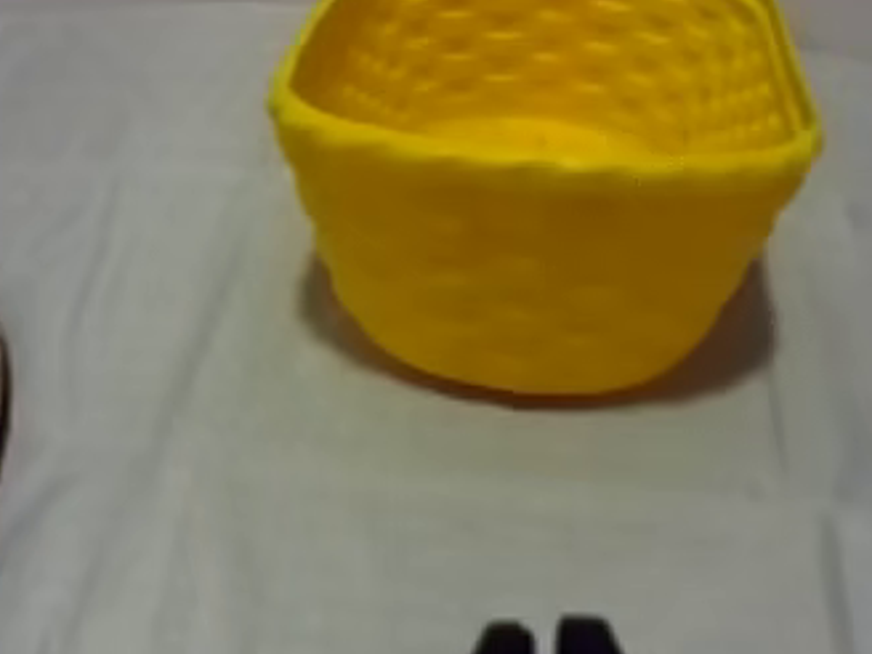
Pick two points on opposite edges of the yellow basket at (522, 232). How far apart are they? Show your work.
Real size ≈ 15.6 cm
Opposite edges: (296, 176), (801, 176)
Apparent size = 801 − 296 = 505 px
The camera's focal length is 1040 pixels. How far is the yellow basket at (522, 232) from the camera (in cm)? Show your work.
Distance = focal length × real size ÷ apparent size = 1040 × 15.6 ÷ 505 = 32.1 cm
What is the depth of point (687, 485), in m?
0.351
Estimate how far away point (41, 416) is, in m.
0.336
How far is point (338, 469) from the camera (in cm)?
33.7
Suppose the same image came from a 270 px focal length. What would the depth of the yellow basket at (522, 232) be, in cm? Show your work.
Distance = focal length × real size ÷ apparent size = 270 × 15.6 ÷ 505 = 8.3 cm
